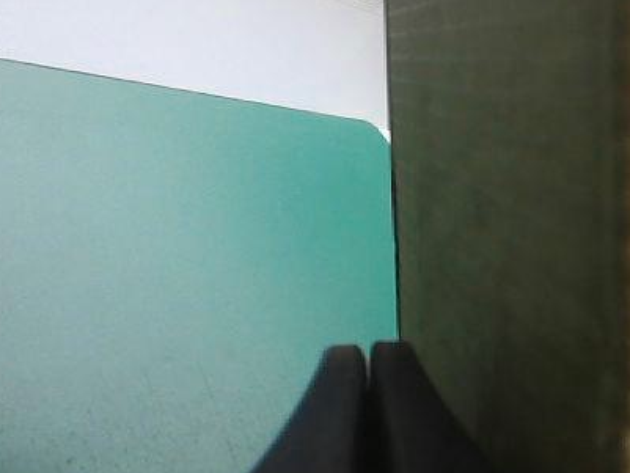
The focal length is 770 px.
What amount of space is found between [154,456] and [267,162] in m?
0.362

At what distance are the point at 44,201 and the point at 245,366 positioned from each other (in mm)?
184

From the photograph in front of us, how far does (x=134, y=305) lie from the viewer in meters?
0.545

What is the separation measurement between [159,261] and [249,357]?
0.098 m

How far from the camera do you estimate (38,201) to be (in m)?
0.541

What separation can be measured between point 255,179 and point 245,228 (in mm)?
74

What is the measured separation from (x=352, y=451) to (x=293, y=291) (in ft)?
1.947

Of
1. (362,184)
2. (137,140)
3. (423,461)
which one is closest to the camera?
(423,461)

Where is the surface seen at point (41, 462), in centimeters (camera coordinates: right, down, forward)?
(-14.6, 12.1, 43.6)

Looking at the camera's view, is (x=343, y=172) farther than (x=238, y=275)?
Yes

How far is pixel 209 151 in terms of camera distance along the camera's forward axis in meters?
0.720

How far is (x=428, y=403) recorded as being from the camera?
96mm

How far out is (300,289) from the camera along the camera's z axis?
69.1 centimetres

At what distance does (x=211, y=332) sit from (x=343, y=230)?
0.257 meters

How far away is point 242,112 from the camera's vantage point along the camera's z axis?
0.805 m

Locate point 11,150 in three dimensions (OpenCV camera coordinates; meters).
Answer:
(-0.209, -0.060, 0.552)

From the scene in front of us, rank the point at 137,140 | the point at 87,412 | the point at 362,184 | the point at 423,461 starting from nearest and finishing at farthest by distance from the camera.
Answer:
the point at 423,461
the point at 87,412
the point at 137,140
the point at 362,184

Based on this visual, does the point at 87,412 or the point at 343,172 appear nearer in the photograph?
the point at 87,412

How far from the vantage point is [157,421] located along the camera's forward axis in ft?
1.653

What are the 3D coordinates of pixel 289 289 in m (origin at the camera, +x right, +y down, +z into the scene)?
(-0.022, 0.046, 0.680)

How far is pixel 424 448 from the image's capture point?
0.282 feet

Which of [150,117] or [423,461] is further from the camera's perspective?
[150,117]

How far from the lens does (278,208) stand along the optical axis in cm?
74.3
